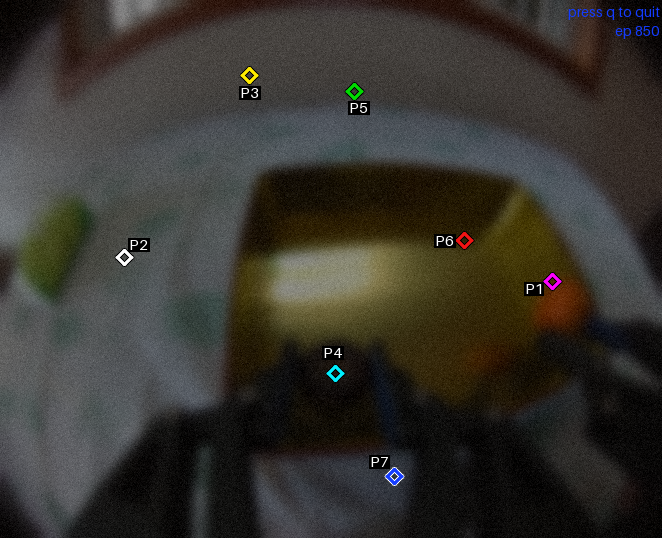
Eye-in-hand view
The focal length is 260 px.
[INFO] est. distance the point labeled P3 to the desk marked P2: 442mm
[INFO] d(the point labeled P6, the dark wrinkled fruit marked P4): 167mm
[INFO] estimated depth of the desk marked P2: 189mm
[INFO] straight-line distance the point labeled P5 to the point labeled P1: 501mm
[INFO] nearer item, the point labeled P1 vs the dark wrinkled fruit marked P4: the dark wrinkled fruit marked P4
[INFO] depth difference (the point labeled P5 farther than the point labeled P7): 321mm
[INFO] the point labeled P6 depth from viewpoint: 200mm
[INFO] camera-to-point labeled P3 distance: 376mm
